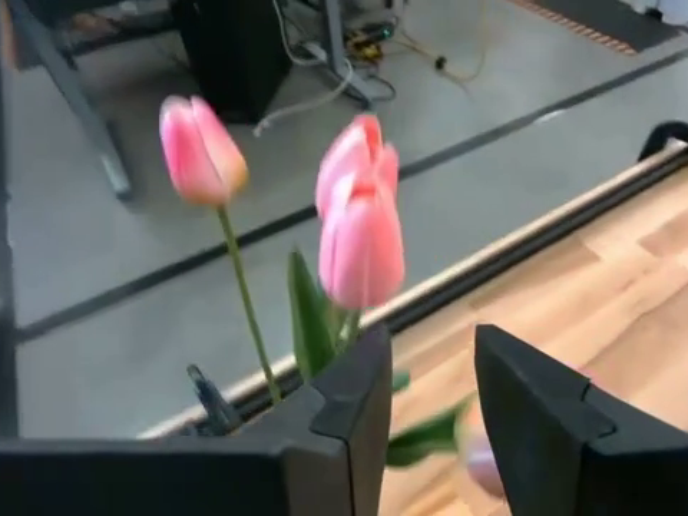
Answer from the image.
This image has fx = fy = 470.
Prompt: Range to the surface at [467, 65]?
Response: 98.4 in

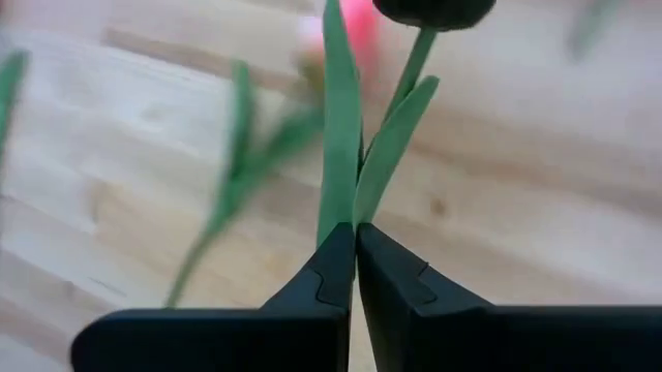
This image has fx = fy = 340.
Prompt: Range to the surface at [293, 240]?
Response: 7.7 in

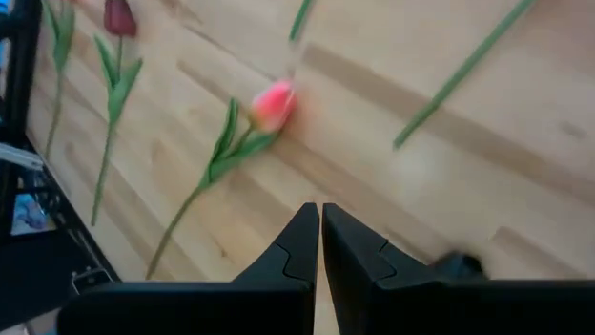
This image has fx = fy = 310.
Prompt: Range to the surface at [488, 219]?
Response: 7.4 in

